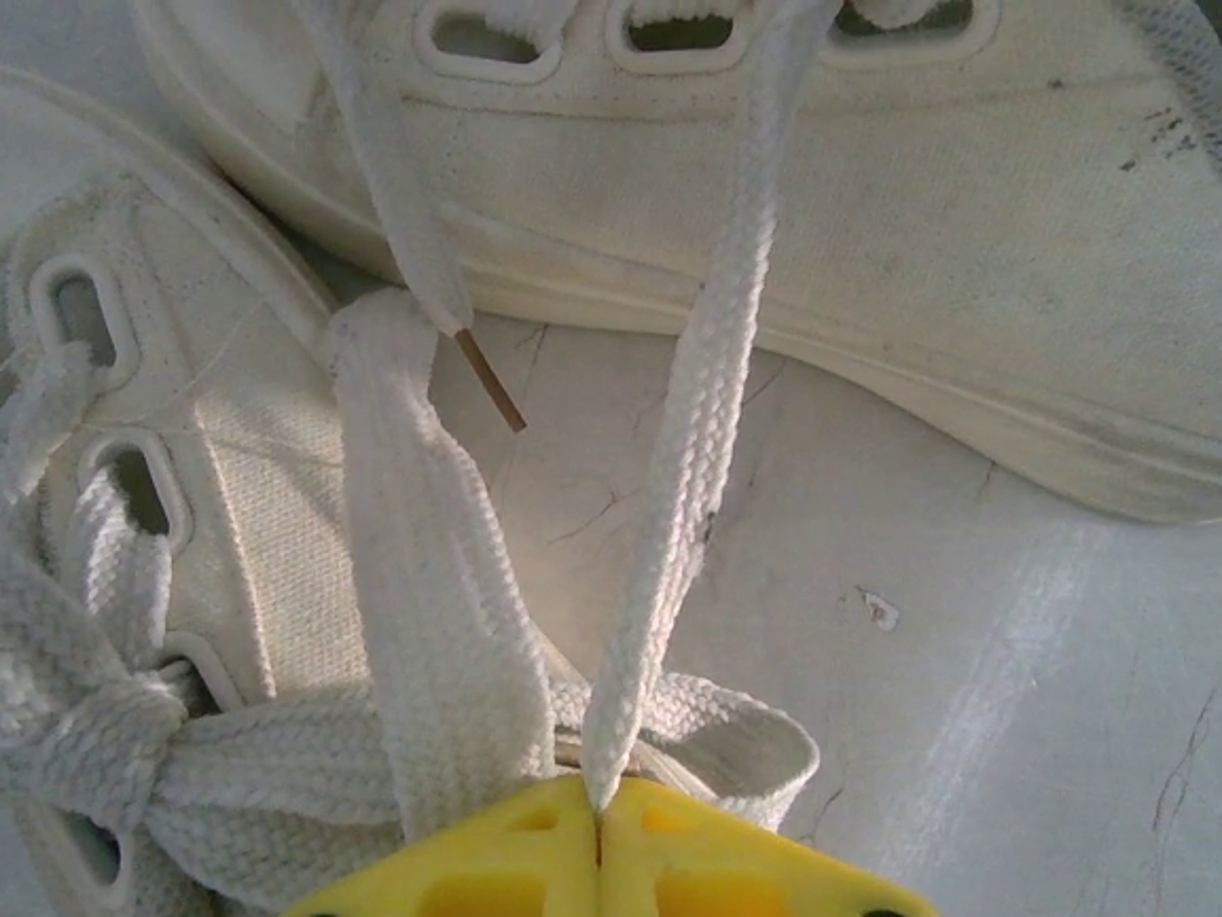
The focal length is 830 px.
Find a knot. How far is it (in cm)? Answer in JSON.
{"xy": [94, 767], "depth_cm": 7.9}
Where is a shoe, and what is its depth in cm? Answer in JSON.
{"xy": [1032, 227], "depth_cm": 12.9}
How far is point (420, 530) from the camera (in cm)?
9.5
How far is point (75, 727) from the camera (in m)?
0.080
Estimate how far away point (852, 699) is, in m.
0.173
